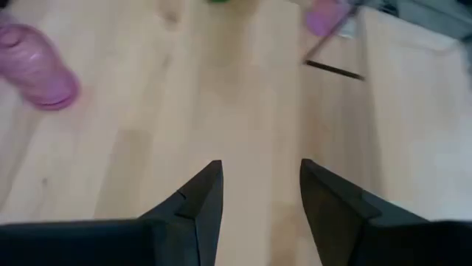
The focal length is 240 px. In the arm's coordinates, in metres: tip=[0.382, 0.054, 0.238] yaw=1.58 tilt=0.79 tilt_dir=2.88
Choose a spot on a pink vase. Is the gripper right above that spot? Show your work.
Pink vase: at (33, 69)
Going straight down, the gripper lands at: (196, 212)
Gap right in the image: about -0.190 m
Gap up in the image: about 0.131 m
Image right, in the arm's axes = (cos(yaw), sin(yaw)) = (cos(1.58), sin(1.58)) = (-0.009, 1.000)
Image up, in the arm's axes = (-sin(yaw), cos(yaw)) = (-1.000, -0.009)
Move = gap right * image right + gap up * image up = -0.190 * (-0.009, 1.000) + 0.131 * (-1.000, -0.009) = (-0.129, -0.191) m
Target = tip + move = (0.382, 0.054) + (-0.129, -0.191) = (0.253, -0.137) m
Length of the move = sqrt((-0.129)^2 + (-0.191)^2) = 0.230 m
Lined up (within 0.02 m)? 0.230 >= 0.02, so no
